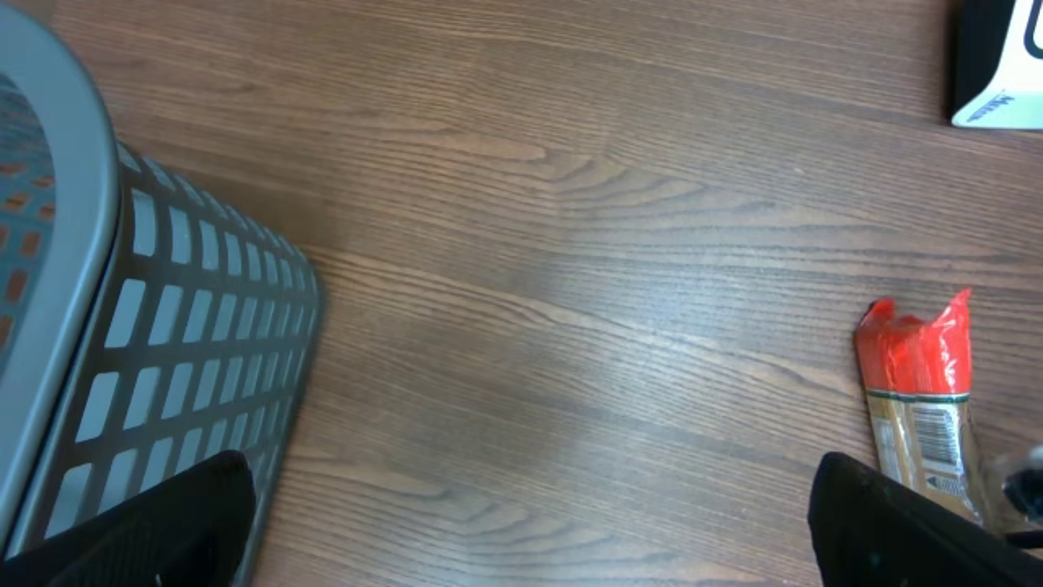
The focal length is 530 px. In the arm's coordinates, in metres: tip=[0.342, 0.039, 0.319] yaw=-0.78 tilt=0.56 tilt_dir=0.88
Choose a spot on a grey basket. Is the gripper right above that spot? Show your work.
Grey basket: pixel (160, 295)
Where the gripper would land: (544, 378)
Gap right in the image: about -0.155 m
Gap up in the image: about 0.043 m
Image right, in the arm's axes = (cos(yaw), sin(yaw)) = (cos(-0.78), sin(-0.78)) = (0.711, -0.703)
Image up, in the arm's axes = (-sin(yaw), cos(yaw)) = (0.703, 0.711)
Move = gap right * image right + gap up * image up = -0.155 * (0.711, -0.703) + 0.043 * (0.703, 0.711) = (-0.080, 0.140) m
Goal = tip + move = (0.342, 0.039) + (-0.080, 0.140) = (0.262, 0.179) m
Distance to move = sqrt((-0.080)^2 + 0.140^2) = 0.161 m
Lined up (within 0.02 m)? 0.161 >= 0.02, so no
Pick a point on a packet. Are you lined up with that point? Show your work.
Packet: pixel (915, 351)
Where the gripper would land: (544, 378)
Gap right in the image: about 0.258 m
Gap up in the image: about 0.025 m
Image right, in the arm's axes = (cos(yaw), sin(yaw)) = (cos(-0.78), sin(-0.78)) = (0.711, -0.703)
Image up, in the arm's axes = (-sin(yaw), cos(yaw)) = (0.703, 0.711)
Move = gap right * image right + gap up * image up = 0.258 * (0.711, -0.703) + 0.025 * (0.703, 0.711) = (0.201, -0.164) m
Goal = tip + move = (0.342, 0.039) + (0.201, -0.164) = (0.543, -0.125) m
Distance to move = sqrt(0.201^2 + (-0.164)^2) = 0.259 m
Lined up (within 0.02 m)? 0.259 >= 0.02, so no
